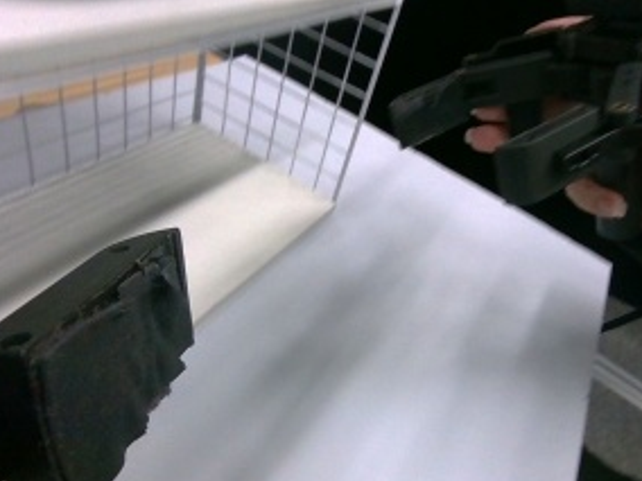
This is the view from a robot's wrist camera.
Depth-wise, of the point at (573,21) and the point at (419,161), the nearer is the point at (573,21).
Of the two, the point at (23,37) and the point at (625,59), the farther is the point at (625,59).
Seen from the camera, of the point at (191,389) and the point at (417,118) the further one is the point at (191,389).
